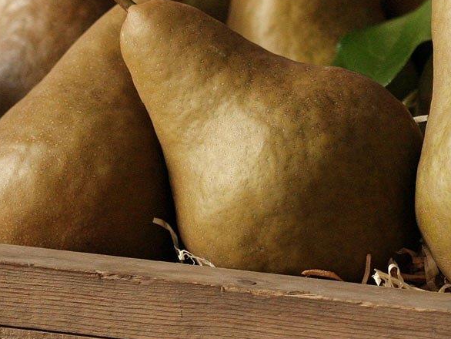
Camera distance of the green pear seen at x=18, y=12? 52.5 cm
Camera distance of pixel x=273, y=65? 45.6 cm
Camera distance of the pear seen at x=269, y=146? 43.4 cm
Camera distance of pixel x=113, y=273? 41.4 cm
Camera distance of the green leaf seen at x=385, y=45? 52.1 cm
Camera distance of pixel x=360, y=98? 44.7 cm
